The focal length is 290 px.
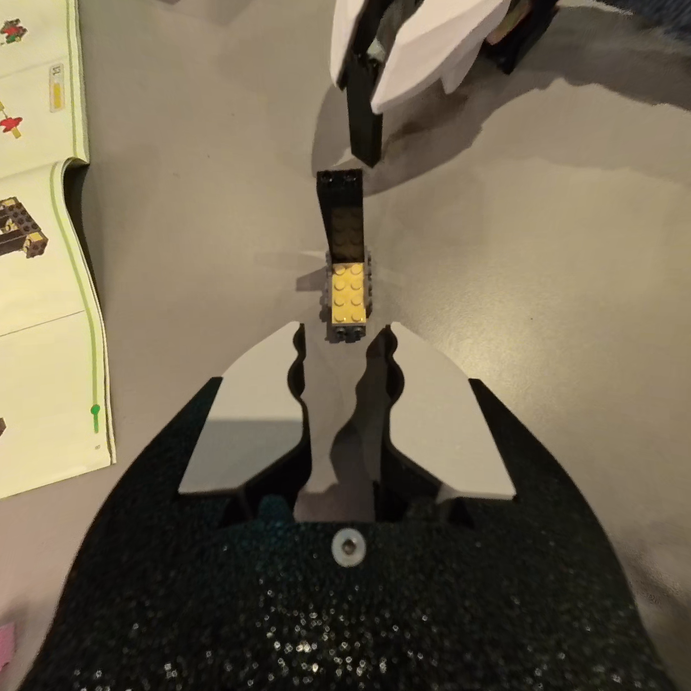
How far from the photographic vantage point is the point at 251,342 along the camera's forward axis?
152 millimetres

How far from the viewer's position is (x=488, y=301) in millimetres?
148

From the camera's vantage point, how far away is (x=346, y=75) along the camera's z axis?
0.127 m

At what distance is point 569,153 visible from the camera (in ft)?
0.538

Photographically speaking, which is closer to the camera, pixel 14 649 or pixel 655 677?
pixel 655 677

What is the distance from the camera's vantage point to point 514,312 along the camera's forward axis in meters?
0.145

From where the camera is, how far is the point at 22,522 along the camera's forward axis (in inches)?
5.41

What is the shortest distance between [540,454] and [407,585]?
4.6 cm

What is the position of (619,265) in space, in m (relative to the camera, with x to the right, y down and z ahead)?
(0.138, -0.041, 0.147)

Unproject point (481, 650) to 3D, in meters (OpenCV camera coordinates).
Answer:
(0.018, 0.041, 0.039)

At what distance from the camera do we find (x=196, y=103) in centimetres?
19.5

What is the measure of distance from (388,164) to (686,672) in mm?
257

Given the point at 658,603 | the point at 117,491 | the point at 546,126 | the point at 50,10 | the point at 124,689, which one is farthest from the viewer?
the point at 50,10

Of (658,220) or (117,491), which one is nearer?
(117,491)

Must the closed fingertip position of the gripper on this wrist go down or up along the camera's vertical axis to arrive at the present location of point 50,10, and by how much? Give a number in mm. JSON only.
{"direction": "up", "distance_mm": 251}

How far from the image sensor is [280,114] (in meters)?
0.187

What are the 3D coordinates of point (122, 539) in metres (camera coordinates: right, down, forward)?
(-0.041, 0.036, 0.054)

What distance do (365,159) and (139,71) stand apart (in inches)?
7.35

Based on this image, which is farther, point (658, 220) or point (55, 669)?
point (658, 220)

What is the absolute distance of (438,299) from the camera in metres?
0.150

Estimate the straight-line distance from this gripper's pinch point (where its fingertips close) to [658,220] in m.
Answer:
0.171

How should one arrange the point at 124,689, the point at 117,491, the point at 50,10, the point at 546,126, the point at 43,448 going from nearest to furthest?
the point at 124,689 < the point at 117,491 < the point at 43,448 < the point at 546,126 < the point at 50,10

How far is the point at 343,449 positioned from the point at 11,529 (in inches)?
6.35

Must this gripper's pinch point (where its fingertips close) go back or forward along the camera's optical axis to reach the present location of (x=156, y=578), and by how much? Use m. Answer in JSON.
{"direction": "back", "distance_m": 0.098}

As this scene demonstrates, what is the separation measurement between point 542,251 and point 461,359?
2.87 inches

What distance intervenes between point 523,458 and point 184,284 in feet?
0.569

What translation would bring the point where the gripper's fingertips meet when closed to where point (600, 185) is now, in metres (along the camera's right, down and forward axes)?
(0.139, -0.078, 0.014)
